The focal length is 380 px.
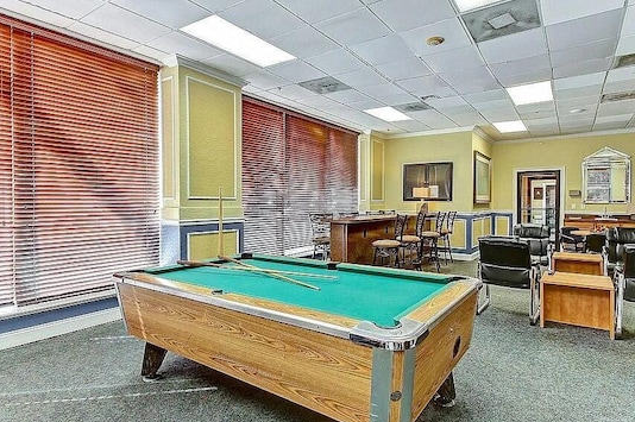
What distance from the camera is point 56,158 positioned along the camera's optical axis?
362cm

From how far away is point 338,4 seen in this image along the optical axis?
309 cm

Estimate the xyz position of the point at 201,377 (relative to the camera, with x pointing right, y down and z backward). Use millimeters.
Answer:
(-813, 1167, -2689)

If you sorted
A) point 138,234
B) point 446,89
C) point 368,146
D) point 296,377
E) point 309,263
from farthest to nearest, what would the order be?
point 368,146, point 446,89, point 138,234, point 309,263, point 296,377

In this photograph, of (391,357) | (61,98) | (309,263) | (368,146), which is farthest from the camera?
(368,146)

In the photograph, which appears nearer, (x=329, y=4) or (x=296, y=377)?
(x=296, y=377)

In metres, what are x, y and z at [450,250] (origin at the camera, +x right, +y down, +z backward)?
(2.82, 0.83, -8.04)

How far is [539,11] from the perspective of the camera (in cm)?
317

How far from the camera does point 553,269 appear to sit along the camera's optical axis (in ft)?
15.1

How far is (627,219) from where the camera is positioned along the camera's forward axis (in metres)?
7.83

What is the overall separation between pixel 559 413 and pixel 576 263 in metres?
3.06

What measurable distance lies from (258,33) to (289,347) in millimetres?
3091

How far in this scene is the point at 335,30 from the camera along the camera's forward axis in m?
3.57

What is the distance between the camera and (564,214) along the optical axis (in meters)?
8.92

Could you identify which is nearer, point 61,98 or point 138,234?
point 61,98

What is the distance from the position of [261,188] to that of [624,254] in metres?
4.51

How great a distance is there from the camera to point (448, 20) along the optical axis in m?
3.36

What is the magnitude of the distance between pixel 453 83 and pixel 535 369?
3714mm

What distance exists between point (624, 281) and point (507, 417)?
2109mm

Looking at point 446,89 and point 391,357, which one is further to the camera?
point 446,89

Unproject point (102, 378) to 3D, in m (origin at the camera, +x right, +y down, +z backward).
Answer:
(-1.50, 1.17, -2.69)

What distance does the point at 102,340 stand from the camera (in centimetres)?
345

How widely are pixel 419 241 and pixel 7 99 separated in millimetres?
5537
